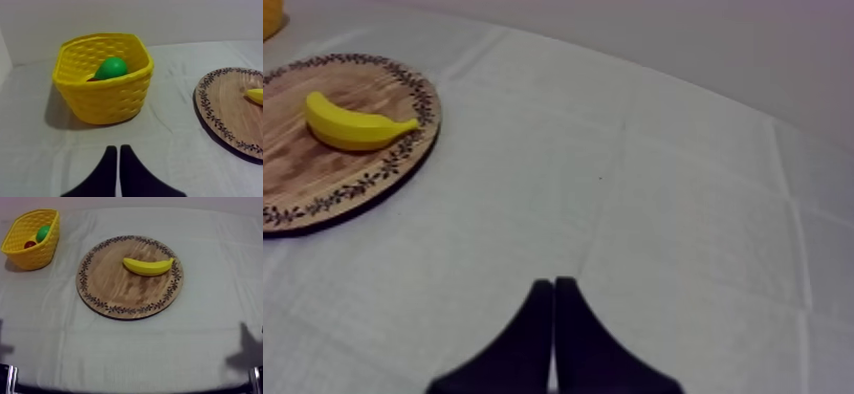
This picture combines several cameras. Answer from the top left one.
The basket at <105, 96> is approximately 16.9 cm in width.
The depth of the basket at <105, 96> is 32.6 cm.
